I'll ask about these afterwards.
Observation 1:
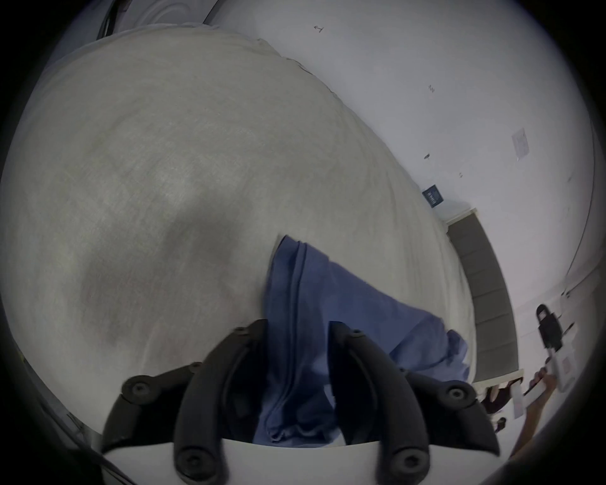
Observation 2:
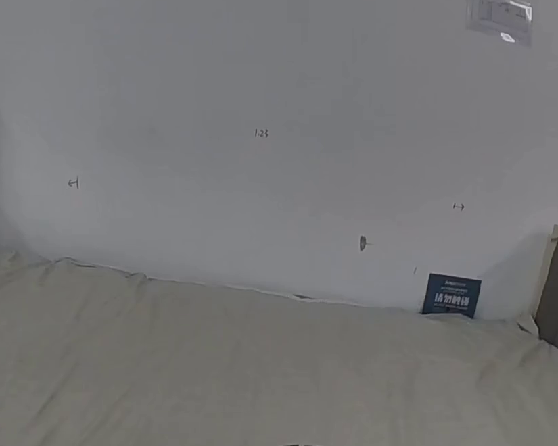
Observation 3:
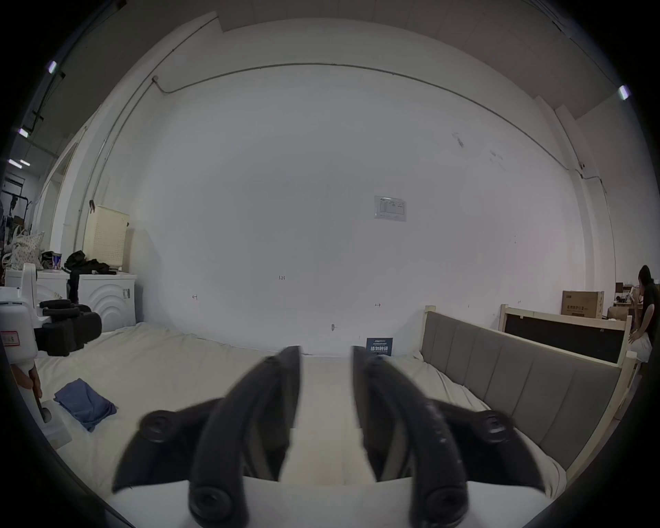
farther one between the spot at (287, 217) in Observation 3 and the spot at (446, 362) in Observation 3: the spot at (287, 217) in Observation 3
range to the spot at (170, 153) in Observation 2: 1171 millimetres
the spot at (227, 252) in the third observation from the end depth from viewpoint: 123 millimetres
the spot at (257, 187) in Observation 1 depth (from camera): 162 millimetres
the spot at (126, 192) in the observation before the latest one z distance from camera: 1207 millimetres
